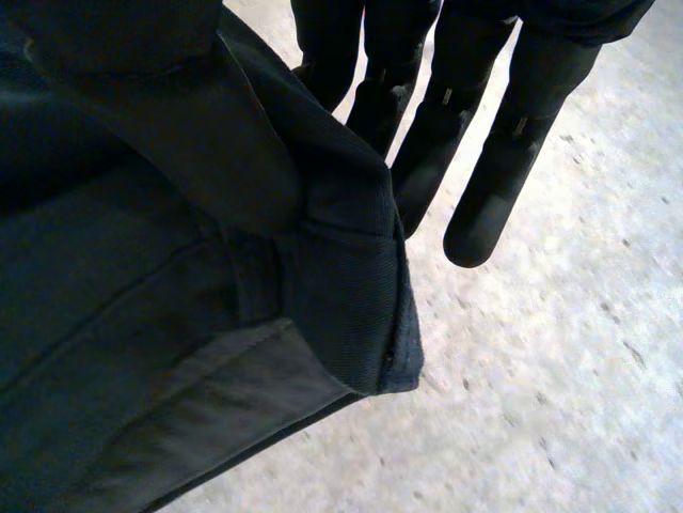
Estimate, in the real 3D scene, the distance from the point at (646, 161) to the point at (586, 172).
approximately 5.3 in
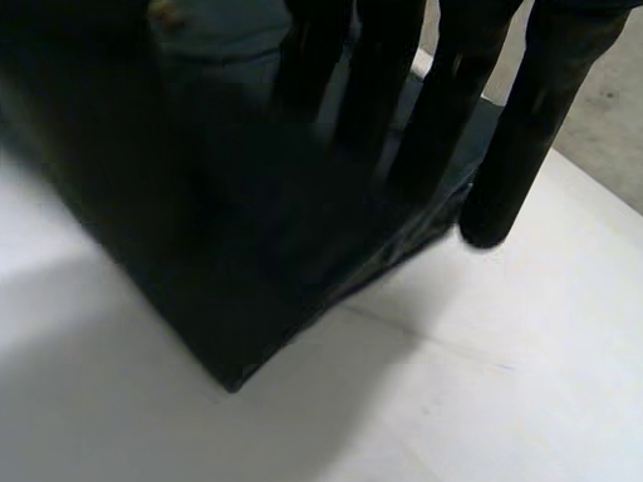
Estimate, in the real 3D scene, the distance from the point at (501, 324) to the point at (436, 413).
approximately 2.9 in
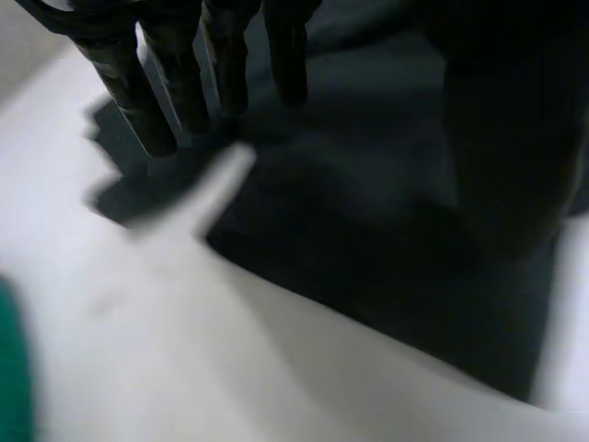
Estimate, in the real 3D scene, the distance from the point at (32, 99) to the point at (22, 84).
approximately 2.9 in
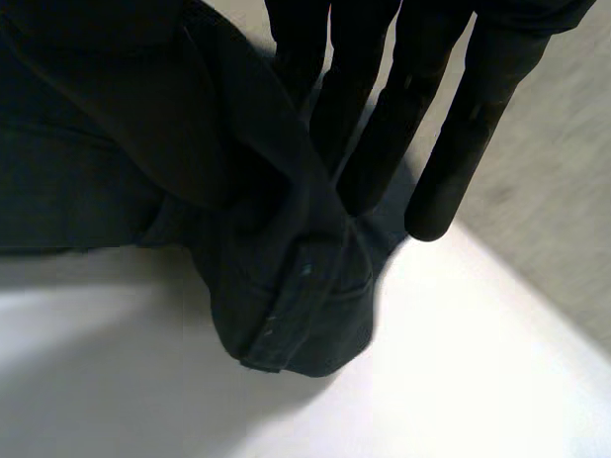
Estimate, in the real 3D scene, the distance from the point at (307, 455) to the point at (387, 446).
approximately 1.7 in
